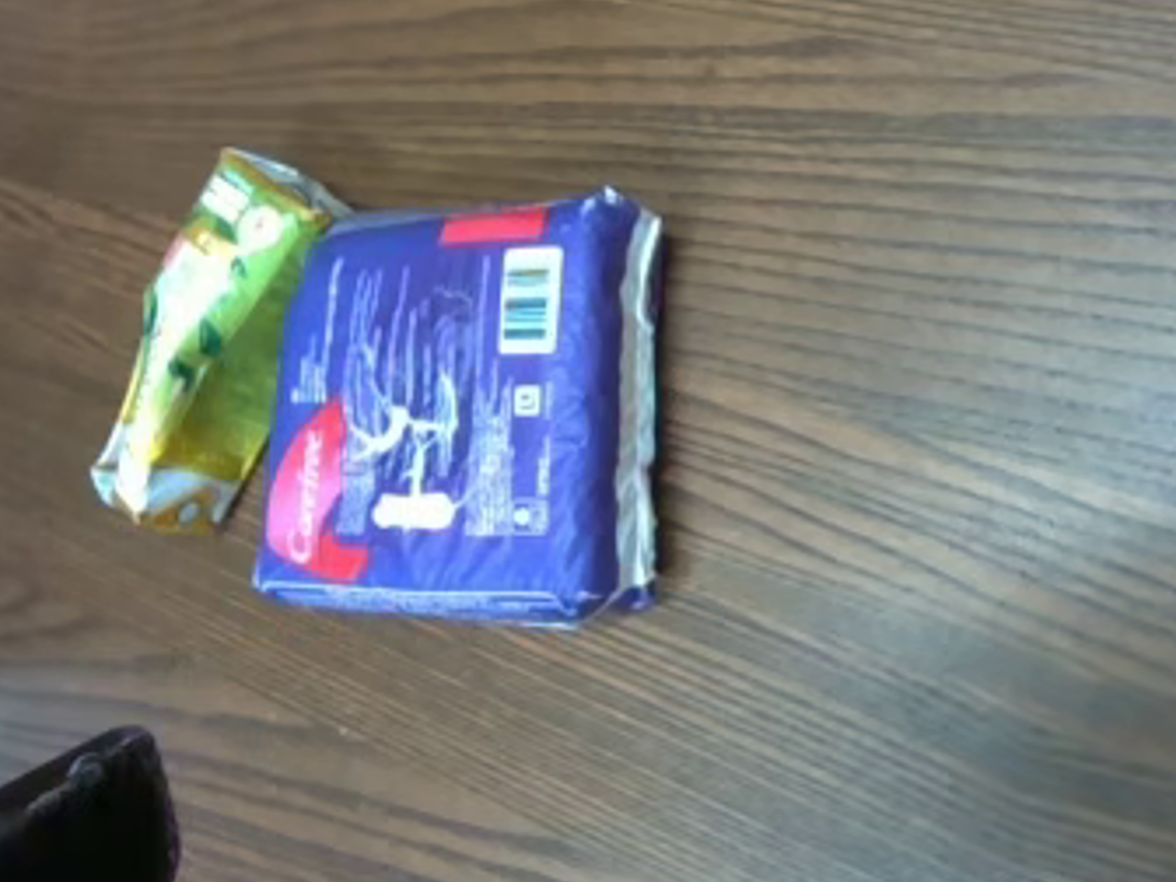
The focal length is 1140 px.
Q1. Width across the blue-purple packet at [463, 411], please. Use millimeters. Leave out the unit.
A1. 122

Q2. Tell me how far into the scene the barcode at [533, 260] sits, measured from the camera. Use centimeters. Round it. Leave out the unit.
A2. 34

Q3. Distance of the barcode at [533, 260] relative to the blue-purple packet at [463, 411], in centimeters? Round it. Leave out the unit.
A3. 5

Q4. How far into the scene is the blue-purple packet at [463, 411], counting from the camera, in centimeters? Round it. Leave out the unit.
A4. 34

